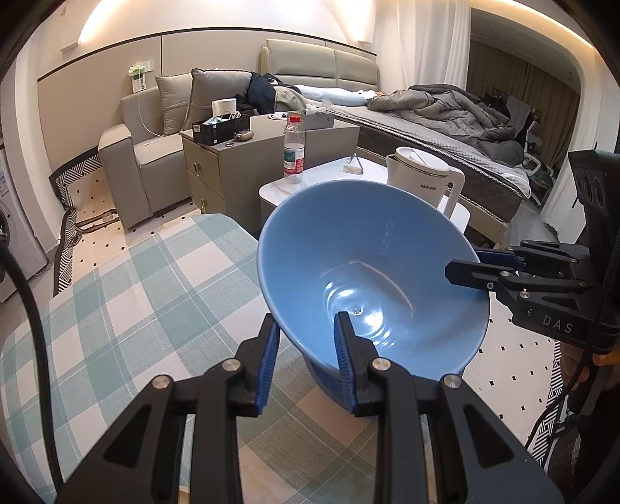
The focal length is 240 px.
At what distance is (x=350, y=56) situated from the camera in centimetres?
204.4

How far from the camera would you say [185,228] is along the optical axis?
0.427 metres

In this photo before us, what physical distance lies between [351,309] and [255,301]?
166 mm

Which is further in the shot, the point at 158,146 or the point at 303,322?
the point at 158,146

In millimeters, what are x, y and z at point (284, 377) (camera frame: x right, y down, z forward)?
(-28, 138, 249)

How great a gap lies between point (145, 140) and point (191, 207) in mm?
708

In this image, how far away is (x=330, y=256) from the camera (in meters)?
0.206

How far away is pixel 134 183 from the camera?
0.944 m

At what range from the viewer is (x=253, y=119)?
0.953 metres

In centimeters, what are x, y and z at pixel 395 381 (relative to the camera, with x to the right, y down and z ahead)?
(2.8, 4.0, 6.6)

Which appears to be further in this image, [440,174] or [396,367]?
[440,174]

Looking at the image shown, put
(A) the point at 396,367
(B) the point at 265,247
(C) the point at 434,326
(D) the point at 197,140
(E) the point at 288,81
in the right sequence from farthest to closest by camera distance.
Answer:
1. (E) the point at 288,81
2. (D) the point at 197,140
3. (C) the point at 434,326
4. (B) the point at 265,247
5. (A) the point at 396,367

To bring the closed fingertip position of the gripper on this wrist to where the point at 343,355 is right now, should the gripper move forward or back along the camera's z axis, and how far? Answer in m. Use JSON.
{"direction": "back", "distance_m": 0.041}

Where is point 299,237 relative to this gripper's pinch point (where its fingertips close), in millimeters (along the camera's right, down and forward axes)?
(-7, -50, 49)

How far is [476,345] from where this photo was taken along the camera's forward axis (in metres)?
0.113

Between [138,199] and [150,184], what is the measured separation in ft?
0.340

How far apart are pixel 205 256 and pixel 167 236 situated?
11.1 centimetres

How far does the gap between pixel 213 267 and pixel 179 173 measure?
1.045m

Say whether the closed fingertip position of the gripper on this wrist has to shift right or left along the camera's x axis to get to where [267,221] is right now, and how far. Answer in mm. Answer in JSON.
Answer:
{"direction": "left", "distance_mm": 26}

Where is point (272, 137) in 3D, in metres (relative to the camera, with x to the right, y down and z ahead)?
(-0.123, -0.418, 0.743)

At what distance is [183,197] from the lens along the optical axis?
4.018 feet

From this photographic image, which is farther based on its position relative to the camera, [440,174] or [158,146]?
[158,146]

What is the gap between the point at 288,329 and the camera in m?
0.111

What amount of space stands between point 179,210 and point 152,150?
0.407 metres

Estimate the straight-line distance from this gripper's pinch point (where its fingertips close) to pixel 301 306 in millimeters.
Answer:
33

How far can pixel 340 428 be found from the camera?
20.8 cm

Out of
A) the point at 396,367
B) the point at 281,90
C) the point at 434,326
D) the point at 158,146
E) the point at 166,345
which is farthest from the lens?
the point at 281,90
